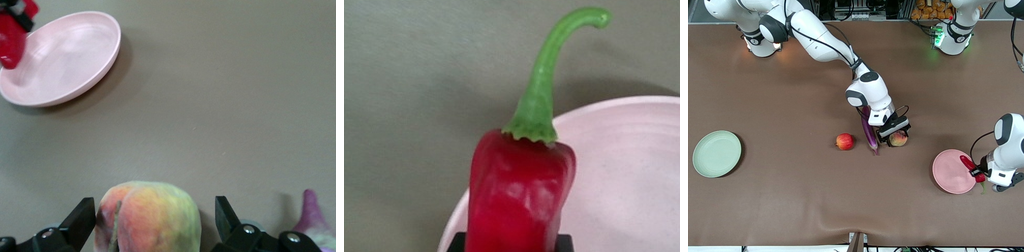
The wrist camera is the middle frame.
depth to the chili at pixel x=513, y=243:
12 cm.
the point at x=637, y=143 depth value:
19 cm.
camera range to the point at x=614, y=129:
18 cm.
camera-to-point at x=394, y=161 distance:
21 cm.
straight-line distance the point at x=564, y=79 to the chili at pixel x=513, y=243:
10 cm.
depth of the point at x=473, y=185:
12 cm.
